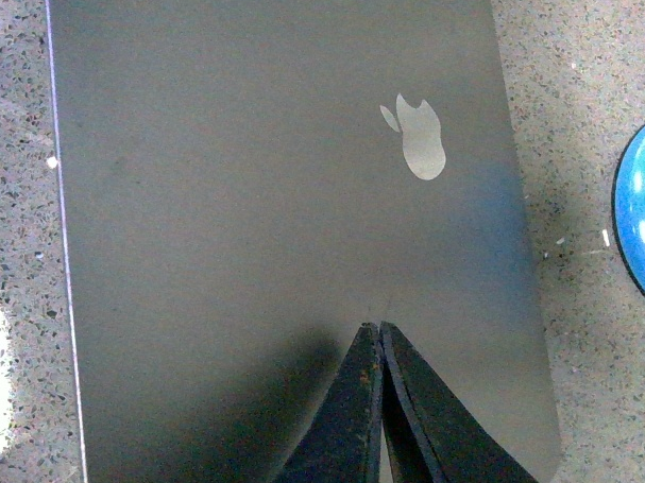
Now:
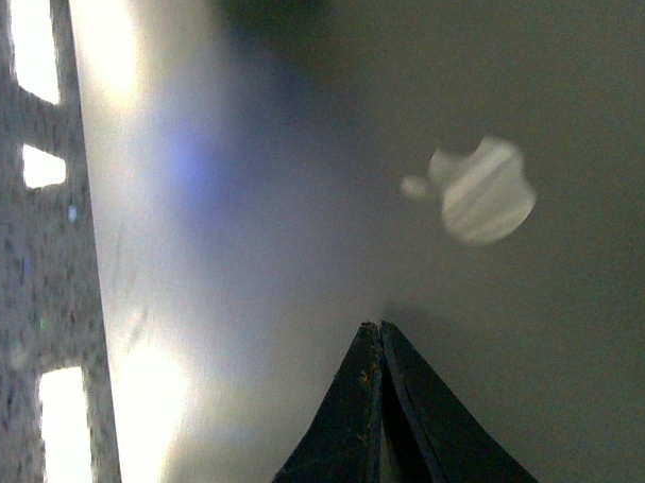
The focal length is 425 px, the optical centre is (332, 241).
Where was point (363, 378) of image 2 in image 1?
on the gripper
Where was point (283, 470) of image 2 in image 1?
on the gripper
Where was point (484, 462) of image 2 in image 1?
on the gripper
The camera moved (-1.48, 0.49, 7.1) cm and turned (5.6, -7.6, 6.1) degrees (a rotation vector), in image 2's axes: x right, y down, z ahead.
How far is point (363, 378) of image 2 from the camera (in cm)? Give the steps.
Match in image 1: it moves with the camera, so can't triangulate
Estimated depth ≈ 7.7 cm
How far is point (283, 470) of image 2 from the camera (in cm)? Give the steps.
Match in image 1: it moves with the camera, so can't triangulate
Estimated depth ≈ 5.9 cm
